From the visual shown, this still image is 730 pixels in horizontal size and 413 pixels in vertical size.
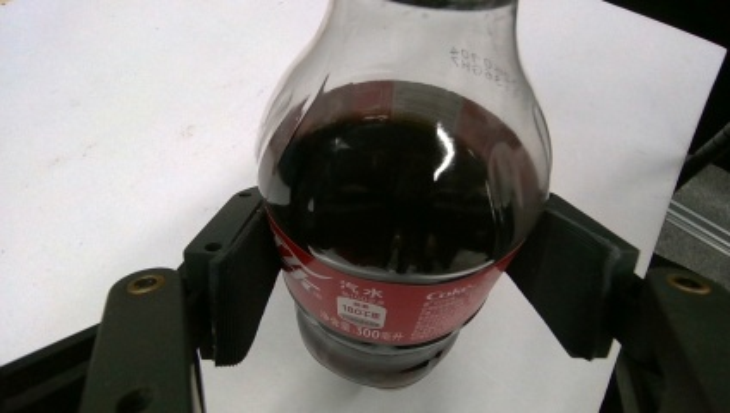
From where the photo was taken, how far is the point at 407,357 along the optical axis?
10.0 centimetres

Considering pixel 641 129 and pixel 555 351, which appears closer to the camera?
pixel 555 351

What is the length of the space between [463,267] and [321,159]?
0.034 metres

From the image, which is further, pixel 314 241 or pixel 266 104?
pixel 266 104

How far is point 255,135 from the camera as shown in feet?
0.819

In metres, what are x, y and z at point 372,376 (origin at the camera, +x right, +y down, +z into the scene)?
(0.002, 0.052, 0.115)

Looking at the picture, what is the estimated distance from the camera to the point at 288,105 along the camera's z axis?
0.075m

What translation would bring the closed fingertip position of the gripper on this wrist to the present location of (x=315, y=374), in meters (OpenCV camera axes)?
(-0.033, 0.071, 0.062)

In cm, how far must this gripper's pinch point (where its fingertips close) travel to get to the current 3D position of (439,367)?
10.2

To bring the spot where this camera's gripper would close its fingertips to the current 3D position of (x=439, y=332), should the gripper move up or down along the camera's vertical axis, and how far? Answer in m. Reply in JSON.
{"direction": "down", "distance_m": 0.023}

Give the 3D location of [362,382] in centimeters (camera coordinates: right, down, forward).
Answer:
(-0.1, 5.9, 12.4)

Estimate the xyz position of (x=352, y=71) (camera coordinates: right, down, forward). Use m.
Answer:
(-0.002, -0.024, 0.066)

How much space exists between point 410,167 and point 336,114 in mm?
17

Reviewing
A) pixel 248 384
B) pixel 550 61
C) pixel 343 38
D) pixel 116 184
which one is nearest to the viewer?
pixel 343 38

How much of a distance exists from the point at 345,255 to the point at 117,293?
0.136 ft

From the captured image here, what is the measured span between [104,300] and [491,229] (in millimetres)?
196

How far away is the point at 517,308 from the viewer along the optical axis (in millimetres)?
201

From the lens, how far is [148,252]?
0.656ft

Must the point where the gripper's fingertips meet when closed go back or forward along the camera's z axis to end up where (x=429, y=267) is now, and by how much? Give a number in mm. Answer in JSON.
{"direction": "back", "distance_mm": 44}

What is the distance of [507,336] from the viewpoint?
192mm

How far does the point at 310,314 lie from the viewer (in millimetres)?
94

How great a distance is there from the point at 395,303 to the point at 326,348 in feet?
0.148

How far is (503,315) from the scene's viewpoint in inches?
7.80

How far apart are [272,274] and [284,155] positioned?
3.7 cm

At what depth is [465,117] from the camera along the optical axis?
67 millimetres

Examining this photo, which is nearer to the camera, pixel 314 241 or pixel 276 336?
pixel 314 241

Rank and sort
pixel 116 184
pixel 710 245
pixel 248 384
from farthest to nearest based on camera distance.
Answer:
pixel 710 245, pixel 116 184, pixel 248 384
